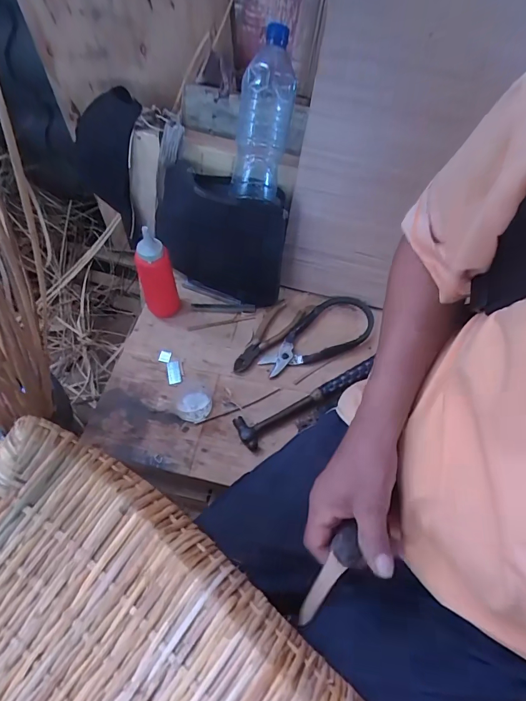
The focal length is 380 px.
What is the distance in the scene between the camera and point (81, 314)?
3.291 feet

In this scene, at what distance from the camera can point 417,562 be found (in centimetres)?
34.8

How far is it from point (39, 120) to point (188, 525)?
1115 millimetres

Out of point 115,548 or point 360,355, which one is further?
point 360,355

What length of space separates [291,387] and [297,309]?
0.526 feet

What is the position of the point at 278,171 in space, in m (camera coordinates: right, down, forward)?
(0.026, -0.288, 0.620)

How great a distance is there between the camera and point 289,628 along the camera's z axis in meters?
0.36

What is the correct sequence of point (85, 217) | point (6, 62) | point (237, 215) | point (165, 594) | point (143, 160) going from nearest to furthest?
point (165, 594), point (237, 215), point (143, 160), point (6, 62), point (85, 217)

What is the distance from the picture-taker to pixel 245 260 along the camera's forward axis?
0.69 meters

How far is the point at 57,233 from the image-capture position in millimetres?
1101

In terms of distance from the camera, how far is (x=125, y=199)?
701 millimetres

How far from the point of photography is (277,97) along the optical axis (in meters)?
0.55

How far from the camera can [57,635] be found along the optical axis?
1.134 ft

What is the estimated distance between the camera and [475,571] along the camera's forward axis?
308mm

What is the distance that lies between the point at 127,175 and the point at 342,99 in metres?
0.37

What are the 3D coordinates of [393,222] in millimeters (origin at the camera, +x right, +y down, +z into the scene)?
(209, -204, 615)

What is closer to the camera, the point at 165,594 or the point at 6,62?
the point at 165,594

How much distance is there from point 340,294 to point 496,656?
52.8cm

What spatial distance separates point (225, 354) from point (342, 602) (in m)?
0.39

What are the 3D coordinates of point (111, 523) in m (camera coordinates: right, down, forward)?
(-0.143, 0.163, 0.364)

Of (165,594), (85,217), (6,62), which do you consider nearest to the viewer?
(165,594)

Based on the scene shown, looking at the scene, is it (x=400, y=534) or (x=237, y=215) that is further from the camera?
(x=237, y=215)

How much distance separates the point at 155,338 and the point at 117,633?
1.355ft
